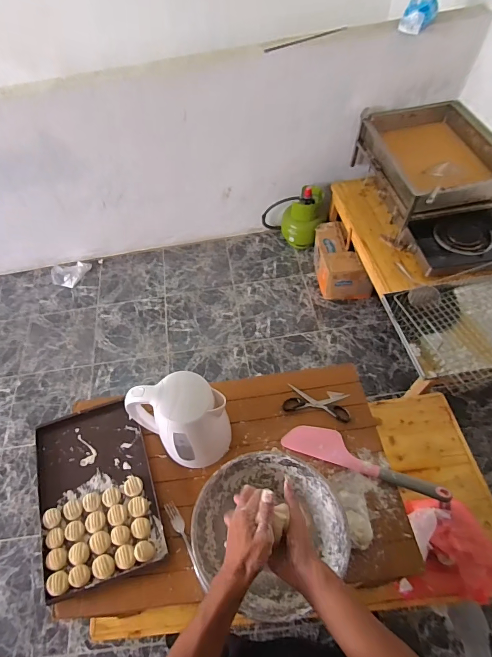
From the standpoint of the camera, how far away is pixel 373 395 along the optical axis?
67.50 inches

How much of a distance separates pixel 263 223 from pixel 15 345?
157.3 centimetres

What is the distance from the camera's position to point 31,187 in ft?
6.054

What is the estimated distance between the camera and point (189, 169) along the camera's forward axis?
1955 mm

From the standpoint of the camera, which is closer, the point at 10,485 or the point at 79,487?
the point at 79,487

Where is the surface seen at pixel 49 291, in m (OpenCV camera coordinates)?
(-1.177, -0.214, 2.104)

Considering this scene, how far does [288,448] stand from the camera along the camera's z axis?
0.796m

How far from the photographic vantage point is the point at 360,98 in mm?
1789

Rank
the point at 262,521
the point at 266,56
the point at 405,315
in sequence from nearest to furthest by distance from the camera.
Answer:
the point at 262,521
the point at 405,315
the point at 266,56

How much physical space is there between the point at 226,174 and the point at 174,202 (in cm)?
32.4

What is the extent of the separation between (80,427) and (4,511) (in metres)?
1.004

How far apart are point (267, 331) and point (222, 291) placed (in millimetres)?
372

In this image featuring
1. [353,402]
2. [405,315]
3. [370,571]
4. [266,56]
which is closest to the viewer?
[370,571]

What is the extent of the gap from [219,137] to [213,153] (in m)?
0.080

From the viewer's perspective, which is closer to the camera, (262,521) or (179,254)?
(262,521)

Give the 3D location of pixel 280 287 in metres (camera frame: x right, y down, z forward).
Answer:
(0.187, -0.224, 2.114)

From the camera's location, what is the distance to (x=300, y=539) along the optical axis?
52.1 cm

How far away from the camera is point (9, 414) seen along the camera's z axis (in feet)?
5.430

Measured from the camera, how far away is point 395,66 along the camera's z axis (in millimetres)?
1719

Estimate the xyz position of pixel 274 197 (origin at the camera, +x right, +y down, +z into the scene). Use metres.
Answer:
(0.145, -0.708, 2.088)

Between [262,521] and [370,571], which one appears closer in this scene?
[262,521]

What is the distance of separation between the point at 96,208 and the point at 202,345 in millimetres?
955

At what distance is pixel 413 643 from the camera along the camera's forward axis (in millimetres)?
1164
